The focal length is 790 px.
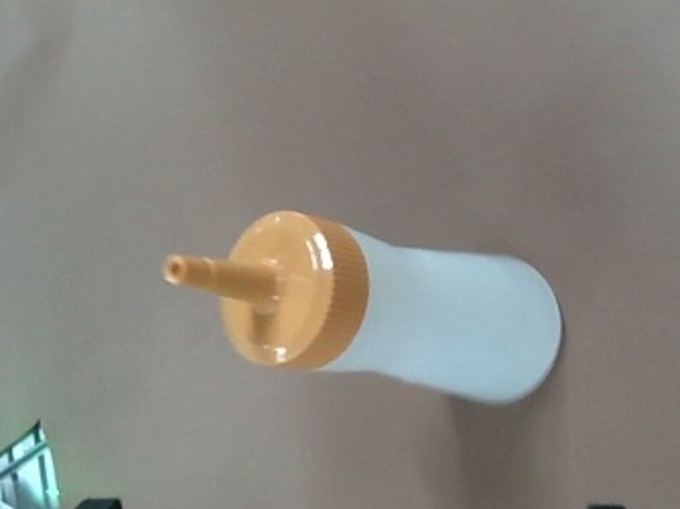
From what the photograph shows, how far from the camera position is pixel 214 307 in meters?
0.524

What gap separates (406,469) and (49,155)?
0.448m

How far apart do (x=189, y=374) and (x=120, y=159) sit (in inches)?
7.65

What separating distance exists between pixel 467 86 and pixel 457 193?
60mm

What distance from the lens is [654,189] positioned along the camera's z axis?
344mm

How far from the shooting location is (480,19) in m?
0.423

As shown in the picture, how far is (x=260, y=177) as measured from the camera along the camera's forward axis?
51.6 cm

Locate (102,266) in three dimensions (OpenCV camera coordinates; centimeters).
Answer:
(-17.9, 0.9, 61.4)

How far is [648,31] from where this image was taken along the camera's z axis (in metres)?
0.358

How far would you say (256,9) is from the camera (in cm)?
55.0

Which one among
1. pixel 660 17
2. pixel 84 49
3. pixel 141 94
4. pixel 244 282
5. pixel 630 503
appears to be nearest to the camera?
pixel 244 282

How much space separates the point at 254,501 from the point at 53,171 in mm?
360

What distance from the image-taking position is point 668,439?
0.322 m

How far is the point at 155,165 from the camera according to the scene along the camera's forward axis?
0.593m

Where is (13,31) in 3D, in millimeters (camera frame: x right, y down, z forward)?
(-314, -216, 781)

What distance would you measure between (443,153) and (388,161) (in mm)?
37

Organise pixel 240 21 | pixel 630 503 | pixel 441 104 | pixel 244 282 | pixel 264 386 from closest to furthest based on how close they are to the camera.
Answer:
pixel 244 282, pixel 630 503, pixel 441 104, pixel 264 386, pixel 240 21

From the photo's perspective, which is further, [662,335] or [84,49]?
[84,49]

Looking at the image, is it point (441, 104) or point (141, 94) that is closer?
point (441, 104)

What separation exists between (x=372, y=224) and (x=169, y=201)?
18.9 cm

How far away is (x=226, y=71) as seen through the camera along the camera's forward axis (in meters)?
0.559

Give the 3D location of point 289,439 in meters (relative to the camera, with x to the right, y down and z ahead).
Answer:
(-0.028, 0.106, 0.461)

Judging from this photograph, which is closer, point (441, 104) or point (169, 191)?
point (441, 104)
